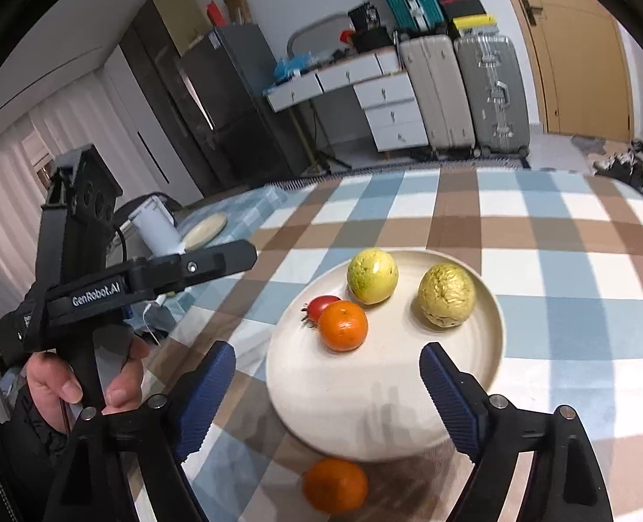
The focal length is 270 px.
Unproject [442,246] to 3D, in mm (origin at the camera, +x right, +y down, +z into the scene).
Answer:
(135, -18, 279)

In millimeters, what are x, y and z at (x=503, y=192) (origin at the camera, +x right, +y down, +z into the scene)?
(253, -100, 305)

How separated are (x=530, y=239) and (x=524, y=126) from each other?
141.1 centimetres

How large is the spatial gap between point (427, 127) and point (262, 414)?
163.8 centimetres

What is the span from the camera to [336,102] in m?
1.893

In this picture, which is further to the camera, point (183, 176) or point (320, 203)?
point (183, 176)

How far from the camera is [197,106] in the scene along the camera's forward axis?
194.4cm

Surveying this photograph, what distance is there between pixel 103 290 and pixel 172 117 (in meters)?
2.862

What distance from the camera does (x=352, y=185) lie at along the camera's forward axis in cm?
48.8

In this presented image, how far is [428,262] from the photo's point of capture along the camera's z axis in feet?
0.796

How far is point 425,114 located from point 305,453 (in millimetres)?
1643

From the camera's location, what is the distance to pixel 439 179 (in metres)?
0.391

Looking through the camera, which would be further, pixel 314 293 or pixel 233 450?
pixel 314 293

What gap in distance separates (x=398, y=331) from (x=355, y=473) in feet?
0.411

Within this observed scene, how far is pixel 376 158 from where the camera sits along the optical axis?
5.837 feet

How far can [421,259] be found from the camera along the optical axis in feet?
0.811

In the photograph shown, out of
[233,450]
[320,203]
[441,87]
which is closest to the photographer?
[233,450]

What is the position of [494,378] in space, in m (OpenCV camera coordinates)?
(0.108, 0.072, 0.130)

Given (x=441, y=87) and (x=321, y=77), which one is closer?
(x=441, y=87)

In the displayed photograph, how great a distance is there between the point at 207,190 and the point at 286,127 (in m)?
1.297

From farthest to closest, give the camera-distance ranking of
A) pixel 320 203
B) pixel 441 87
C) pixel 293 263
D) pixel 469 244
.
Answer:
pixel 441 87, pixel 320 203, pixel 293 263, pixel 469 244

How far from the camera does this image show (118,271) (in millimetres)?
96

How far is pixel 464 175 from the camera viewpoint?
373 millimetres
